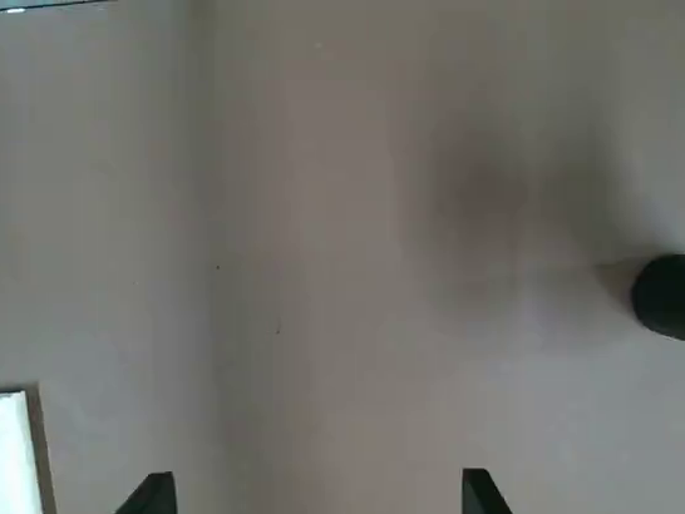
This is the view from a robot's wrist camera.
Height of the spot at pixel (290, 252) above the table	0.0 cm
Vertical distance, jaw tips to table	41.5 cm
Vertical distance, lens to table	56.4 cm
